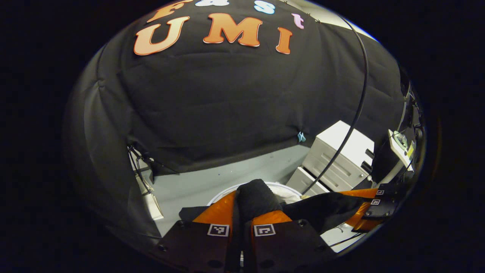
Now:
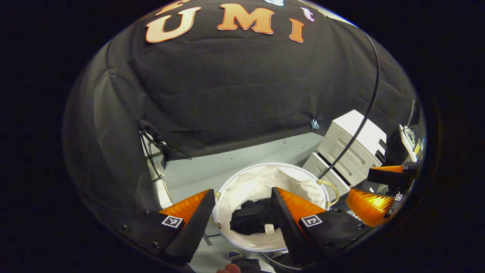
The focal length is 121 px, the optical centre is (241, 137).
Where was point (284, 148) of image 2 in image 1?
[271, 163]
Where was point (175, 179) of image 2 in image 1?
[164, 193]
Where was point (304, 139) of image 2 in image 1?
[291, 152]
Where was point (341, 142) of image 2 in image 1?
[326, 156]
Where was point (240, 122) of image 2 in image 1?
[225, 138]
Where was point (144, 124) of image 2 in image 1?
[132, 140]
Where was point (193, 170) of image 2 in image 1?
[182, 185]
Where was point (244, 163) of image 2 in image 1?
[232, 178]
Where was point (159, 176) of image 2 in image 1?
[148, 191]
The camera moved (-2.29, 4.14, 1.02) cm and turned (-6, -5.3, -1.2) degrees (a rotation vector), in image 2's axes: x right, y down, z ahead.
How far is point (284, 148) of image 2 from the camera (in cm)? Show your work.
Match in image 1: (271, 163)
Lens distortion: small
Without the rotation = (271, 163) rotated by (6, 5.3, 1.2) degrees = (282, 151)
Parallax in y = 151 - 148 = 3 px, too small to triangulate
Depth ~ 119.9 cm
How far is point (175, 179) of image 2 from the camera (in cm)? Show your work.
Match in image 1: (164, 193)
Lens distortion: too large to triangulate
Depth ~ 93.5 cm
